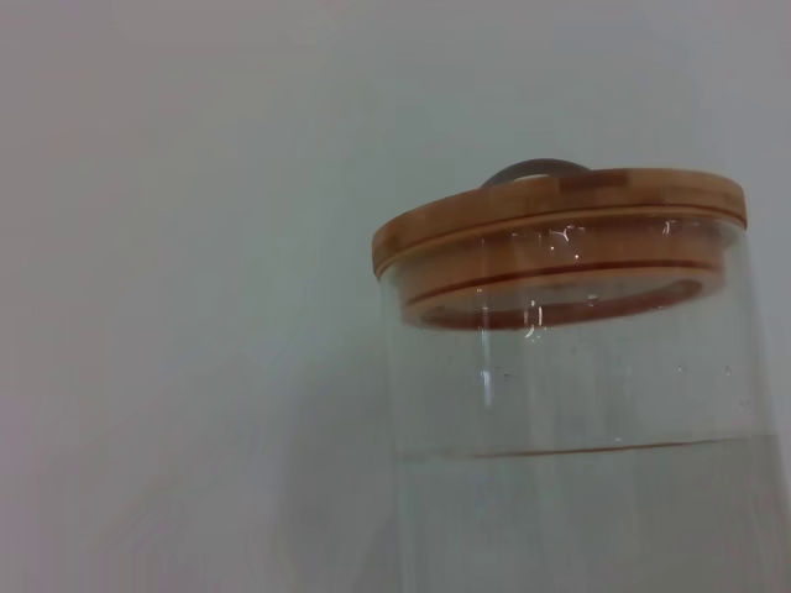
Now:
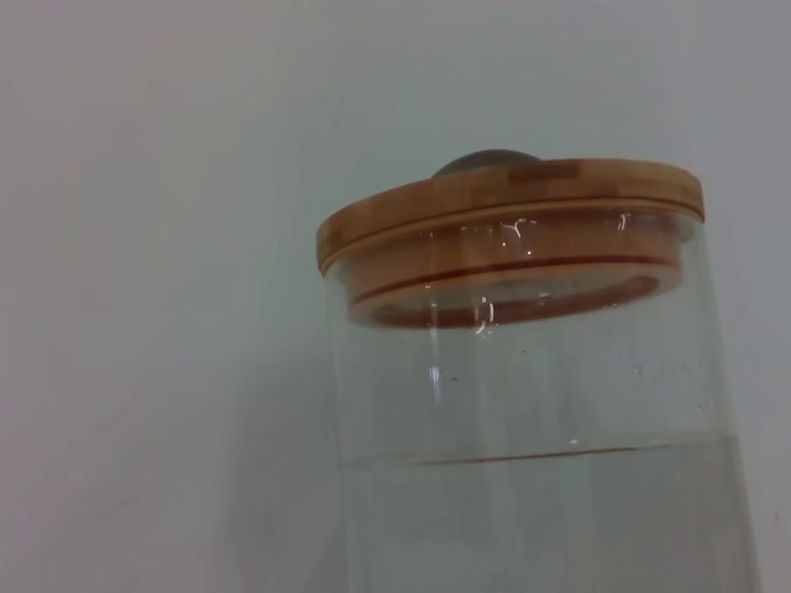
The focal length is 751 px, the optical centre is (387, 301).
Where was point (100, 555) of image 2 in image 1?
[164, 542]
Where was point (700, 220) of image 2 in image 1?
[742, 226]
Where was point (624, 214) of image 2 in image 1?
[669, 221]
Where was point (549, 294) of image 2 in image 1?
[596, 297]
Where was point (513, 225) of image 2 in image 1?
[562, 231]
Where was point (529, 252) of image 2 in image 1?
[577, 256]
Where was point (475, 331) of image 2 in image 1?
[525, 334]
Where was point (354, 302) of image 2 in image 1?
[407, 304]
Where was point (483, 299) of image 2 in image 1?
[532, 302]
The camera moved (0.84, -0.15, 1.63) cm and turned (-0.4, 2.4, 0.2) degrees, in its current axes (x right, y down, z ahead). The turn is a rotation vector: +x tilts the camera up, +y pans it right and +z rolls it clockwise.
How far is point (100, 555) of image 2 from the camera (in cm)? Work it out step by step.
In image 1: (164, 542)
Lens distortion: small
Corrected for the turn = (164, 542) rotated by (0.4, -2.4, -0.2) degrees = (131, 540)
Disparity in x = 131 - 100 = 31 px
Pixels from centre = 131 - 387 = -256 px
Depth = (focal length * move right - pixels from centre * move ahead) / disparity = (751 * 0.84 - (-256) * 1.63) / 31 = (630.84 - (-417.28)) / 31 = 1048.12 / 31 = 33.8 cm
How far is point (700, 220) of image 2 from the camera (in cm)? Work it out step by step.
In image 1: (742, 226)
Lens distortion: small
Corrected for the turn = (742, 226) rotated by (0.4, -2.4, -0.2) degrees = (704, 221)
Disparity in x = 704 - 700 = 4 px, too small to triangulate
Estimated depth ~ 26.8 cm
